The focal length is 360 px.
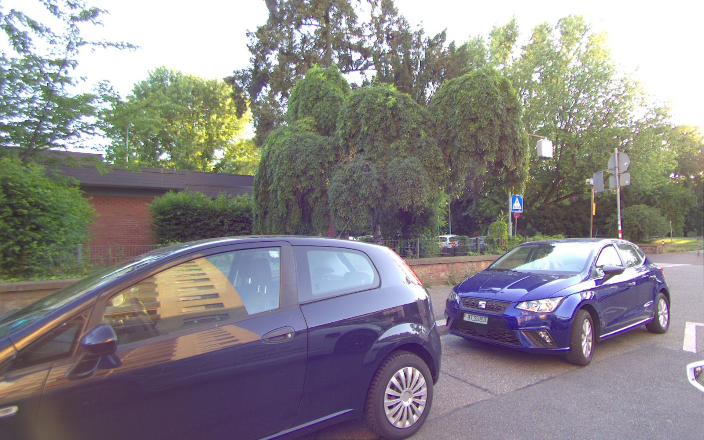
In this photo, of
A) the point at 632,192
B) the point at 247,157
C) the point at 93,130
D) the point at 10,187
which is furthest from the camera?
the point at 247,157

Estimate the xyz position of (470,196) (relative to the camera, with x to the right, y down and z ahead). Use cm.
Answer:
(1304, -288, 4077)

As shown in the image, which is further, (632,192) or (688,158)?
(688,158)

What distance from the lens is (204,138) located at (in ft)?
161

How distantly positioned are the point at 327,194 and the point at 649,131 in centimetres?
3266

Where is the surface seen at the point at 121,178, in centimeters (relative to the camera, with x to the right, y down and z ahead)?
(-908, -166, 1404)

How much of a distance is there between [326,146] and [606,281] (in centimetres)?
720

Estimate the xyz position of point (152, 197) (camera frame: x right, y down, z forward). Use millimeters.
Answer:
(-7167, -872, 12816)

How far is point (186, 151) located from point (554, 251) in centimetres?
4233

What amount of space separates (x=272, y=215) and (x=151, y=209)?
19.0ft

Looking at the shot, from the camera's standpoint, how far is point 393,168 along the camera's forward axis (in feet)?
29.2

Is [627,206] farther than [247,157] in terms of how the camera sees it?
No

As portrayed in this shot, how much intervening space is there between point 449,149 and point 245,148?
37277 millimetres

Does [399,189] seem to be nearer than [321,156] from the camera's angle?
Yes

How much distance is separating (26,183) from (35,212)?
520 mm

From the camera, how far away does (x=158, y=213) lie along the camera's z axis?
13.0 metres

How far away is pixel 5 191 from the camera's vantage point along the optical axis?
18.5ft

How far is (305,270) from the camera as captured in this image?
3.81 metres

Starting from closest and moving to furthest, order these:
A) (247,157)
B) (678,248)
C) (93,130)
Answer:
(93,130), (678,248), (247,157)

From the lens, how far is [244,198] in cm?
1551

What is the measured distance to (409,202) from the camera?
9.33m

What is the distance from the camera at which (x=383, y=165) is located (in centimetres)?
939

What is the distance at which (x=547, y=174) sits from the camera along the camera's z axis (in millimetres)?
31993
